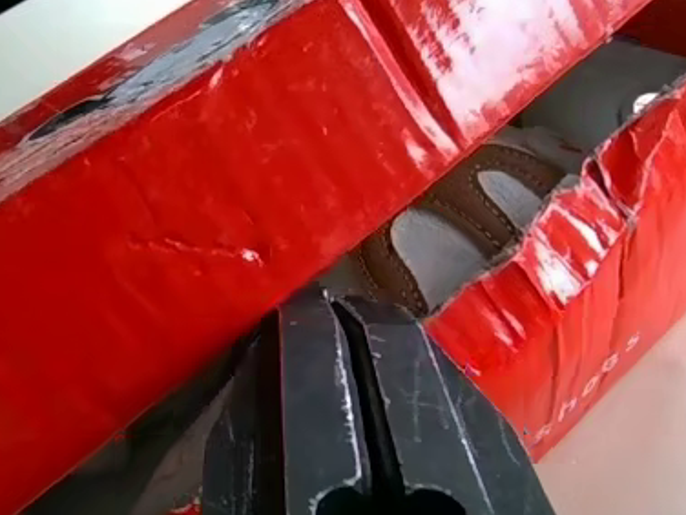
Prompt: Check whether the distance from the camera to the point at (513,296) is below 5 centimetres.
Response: No

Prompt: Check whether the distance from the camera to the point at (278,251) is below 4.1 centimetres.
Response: No

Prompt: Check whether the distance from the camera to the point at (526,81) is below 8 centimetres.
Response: No

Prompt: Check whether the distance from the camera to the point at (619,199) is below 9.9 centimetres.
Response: No

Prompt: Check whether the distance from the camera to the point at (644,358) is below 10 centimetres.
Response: No

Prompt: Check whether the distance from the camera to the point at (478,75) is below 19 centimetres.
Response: Yes

